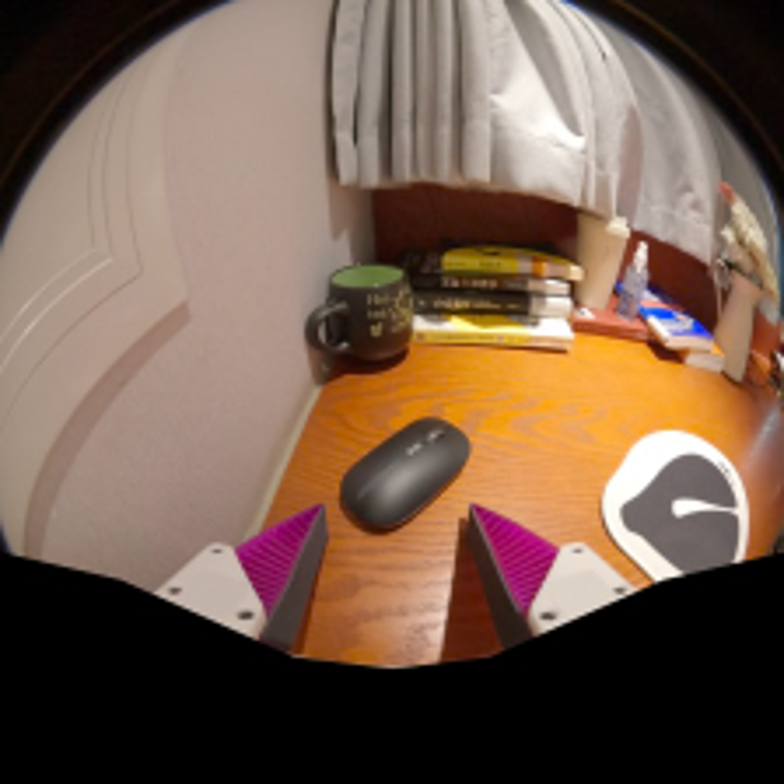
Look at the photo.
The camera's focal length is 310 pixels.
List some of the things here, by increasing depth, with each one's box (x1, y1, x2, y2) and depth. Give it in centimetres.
- black computer mouse: [340, 416, 469, 528]; 20.4 cm
- black mug: [304, 266, 413, 360]; 28.7 cm
- beige cup: [574, 214, 630, 308]; 33.1 cm
- clear spray bottle: [616, 242, 648, 318]; 33.6 cm
- book: [413, 315, 574, 350]; 34.5 cm
- book: [570, 294, 654, 343]; 38.0 cm
- book: [413, 290, 574, 318]; 38.0 cm
- book: [399, 245, 584, 280]; 38.1 cm
- book: [410, 270, 570, 298]; 38.2 cm

